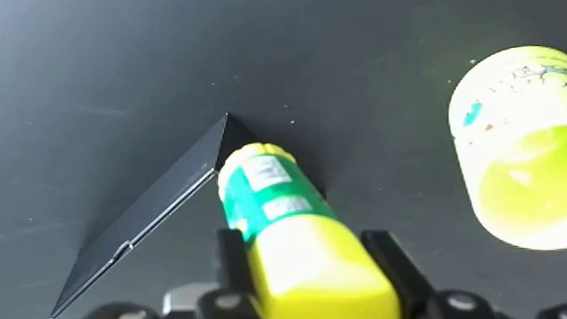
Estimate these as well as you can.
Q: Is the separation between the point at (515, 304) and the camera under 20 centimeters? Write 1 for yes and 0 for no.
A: 0
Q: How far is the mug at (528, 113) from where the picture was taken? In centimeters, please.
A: approx. 37.4 centimeters
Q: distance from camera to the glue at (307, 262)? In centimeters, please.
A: approx. 14.5 centimeters
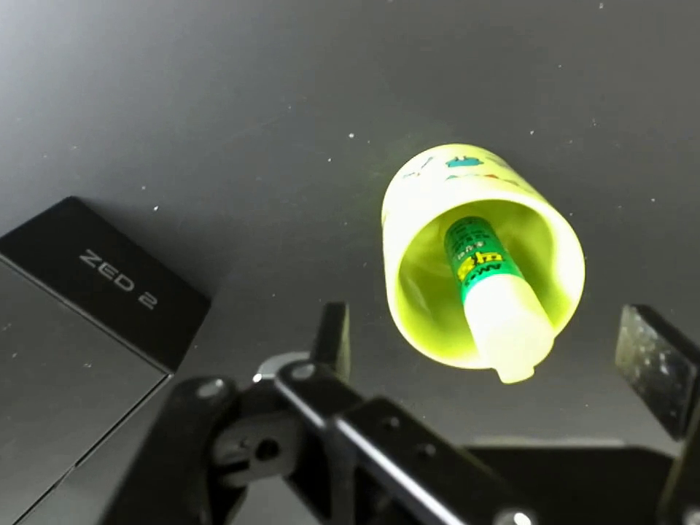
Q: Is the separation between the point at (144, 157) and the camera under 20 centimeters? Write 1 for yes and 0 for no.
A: 0
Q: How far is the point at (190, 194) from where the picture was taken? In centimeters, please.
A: approx. 31.6 centimeters
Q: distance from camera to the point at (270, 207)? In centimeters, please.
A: approx. 31.8 centimeters
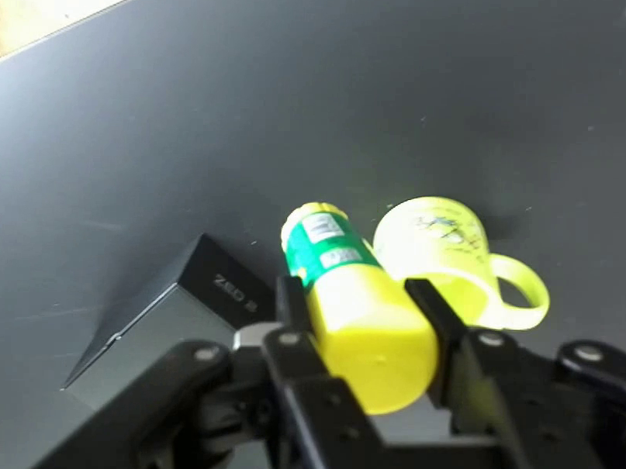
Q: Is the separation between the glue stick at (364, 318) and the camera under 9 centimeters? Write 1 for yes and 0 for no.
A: 0
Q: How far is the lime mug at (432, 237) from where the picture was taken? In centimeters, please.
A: approx. 39.8 centimeters
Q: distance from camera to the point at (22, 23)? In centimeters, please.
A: approx. 125.0 centimeters
